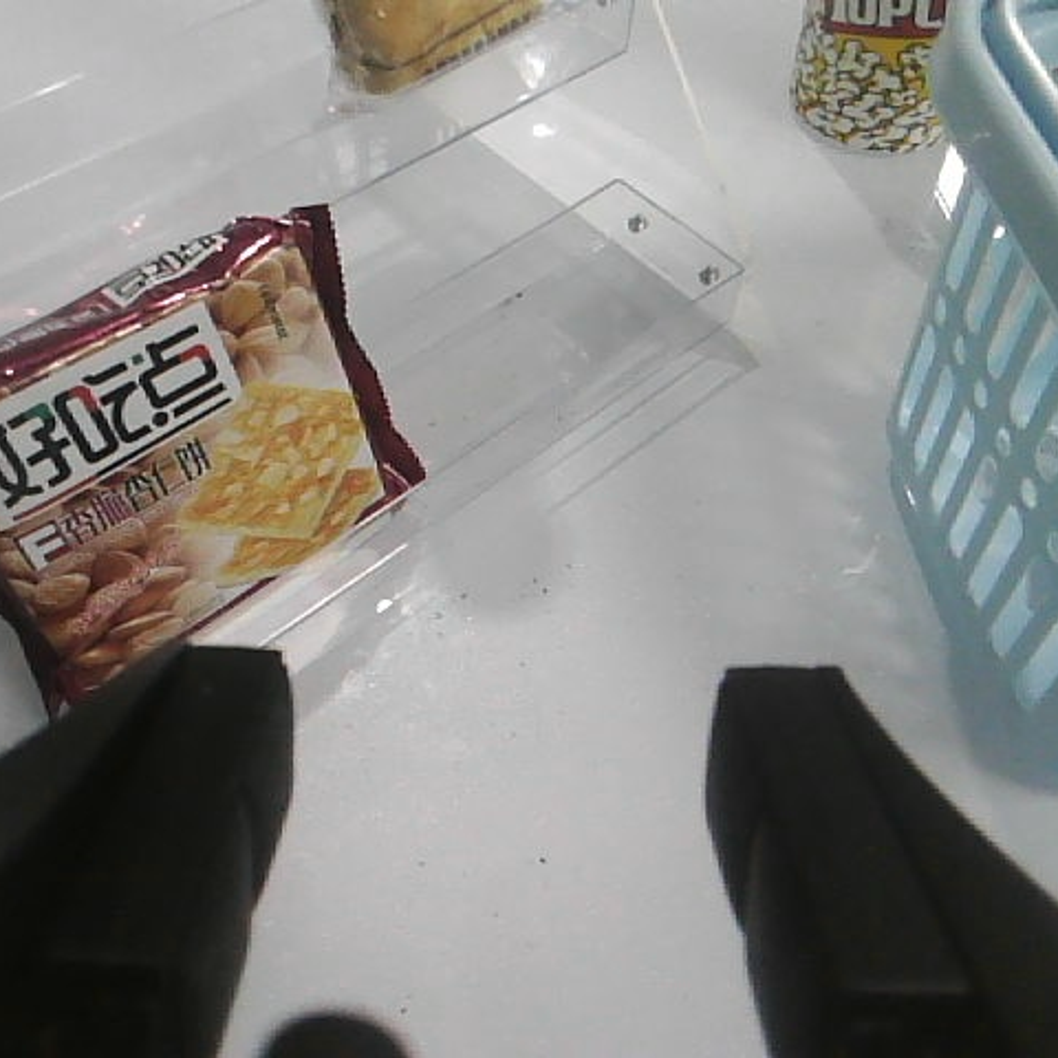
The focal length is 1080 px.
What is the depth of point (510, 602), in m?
0.399
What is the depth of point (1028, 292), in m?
0.302
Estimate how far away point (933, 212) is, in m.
0.531
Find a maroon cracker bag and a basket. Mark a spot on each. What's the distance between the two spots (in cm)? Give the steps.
Maroon cracker bag: at (146, 452), depth ≈ 32.1 cm
Basket: at (1056, 417), depth ≈ 29.7 cm
Difference across the image ≈ 25.7 cm
Depth difference = 32.1 − 29.7 = 2.4 cm
Distance = √(difference across the image² + depth difference²) = √(25.7² + 2.4²) = 25.8 cm
